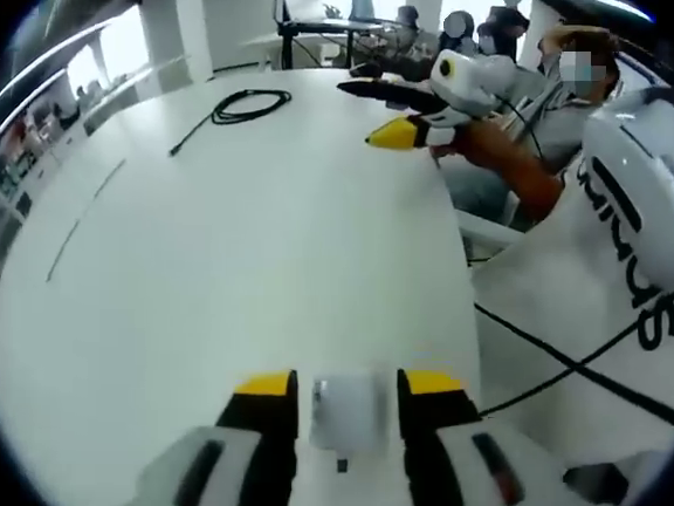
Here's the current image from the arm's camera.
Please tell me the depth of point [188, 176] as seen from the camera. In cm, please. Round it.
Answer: Around 23 centimeters.
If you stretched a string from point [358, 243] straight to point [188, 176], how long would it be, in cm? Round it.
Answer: Around 20 centimeters.
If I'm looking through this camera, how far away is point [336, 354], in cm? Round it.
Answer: Around 15 centimeters.
